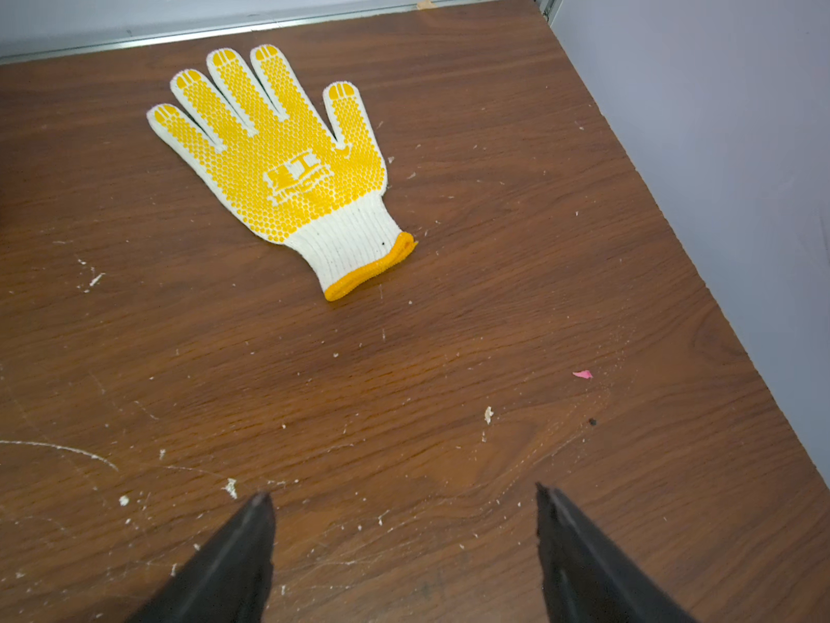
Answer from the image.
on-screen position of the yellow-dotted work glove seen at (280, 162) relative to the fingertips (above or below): Above.
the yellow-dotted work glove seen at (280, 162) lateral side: Left.
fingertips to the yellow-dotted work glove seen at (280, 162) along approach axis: 22.7 centimeters.
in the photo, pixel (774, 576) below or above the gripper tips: Below.
